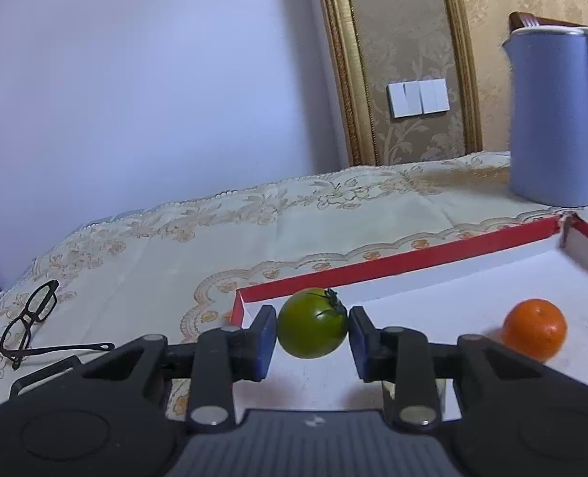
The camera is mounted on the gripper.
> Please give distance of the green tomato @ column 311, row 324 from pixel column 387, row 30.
about 86.7 cm
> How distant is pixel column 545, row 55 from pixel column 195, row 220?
about 55.5 cm
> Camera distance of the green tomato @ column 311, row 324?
about 14.3 cm
